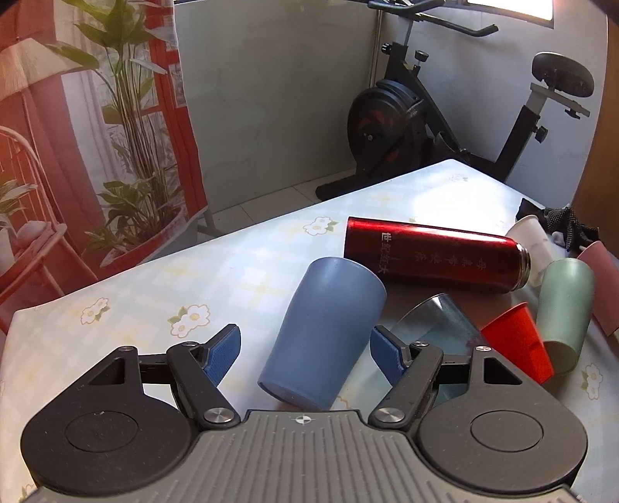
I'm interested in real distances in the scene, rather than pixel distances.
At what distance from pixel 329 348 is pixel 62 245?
0.71m

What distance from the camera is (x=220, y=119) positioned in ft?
3.55

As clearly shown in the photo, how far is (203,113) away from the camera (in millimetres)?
1022

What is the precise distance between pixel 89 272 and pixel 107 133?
1.208 ft

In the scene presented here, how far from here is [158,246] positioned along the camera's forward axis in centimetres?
83.3

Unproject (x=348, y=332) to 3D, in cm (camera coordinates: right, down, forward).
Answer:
(3.0, 4.8, 19.2)

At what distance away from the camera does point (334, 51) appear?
112.2cm

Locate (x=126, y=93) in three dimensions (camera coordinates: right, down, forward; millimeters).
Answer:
(-464, -439, 554)

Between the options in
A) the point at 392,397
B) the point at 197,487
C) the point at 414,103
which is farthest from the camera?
the point at 414,103

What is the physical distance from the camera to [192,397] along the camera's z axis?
0.218 feet

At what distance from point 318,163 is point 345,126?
251 mm

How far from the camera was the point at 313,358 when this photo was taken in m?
0.18

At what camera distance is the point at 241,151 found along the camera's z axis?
4.007 ft

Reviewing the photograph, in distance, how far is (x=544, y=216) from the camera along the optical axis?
35.3 centimetres

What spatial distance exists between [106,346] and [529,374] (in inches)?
14.99

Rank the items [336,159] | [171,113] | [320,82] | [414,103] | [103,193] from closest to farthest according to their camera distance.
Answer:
1. [103,193]
2. [171,113]
3. [414,103]
4. [320,82]
5. [336,159]

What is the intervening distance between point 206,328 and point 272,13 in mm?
1271

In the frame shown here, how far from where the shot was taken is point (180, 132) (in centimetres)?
77.2

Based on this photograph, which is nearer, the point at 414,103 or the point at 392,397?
the point at 392,397

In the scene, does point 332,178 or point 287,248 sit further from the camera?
point 332,178

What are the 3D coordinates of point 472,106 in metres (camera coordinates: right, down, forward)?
(0.715, -0.660, 0.950)

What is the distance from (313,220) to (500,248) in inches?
9.33

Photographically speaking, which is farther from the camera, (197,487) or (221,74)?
(221,74)
